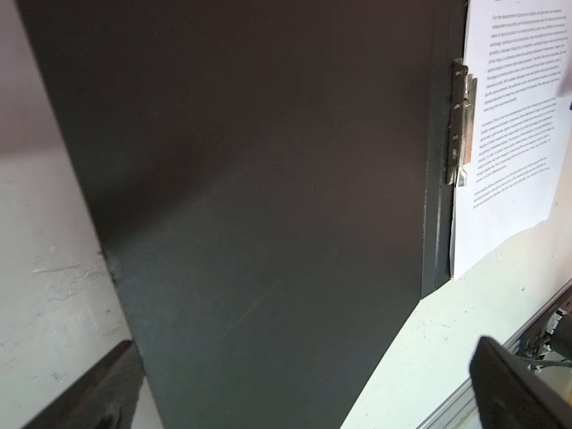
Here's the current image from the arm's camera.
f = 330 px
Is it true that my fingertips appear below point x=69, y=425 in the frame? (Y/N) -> N.
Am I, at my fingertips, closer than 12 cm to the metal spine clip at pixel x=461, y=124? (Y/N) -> N.
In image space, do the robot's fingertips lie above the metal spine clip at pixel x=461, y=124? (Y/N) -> N.
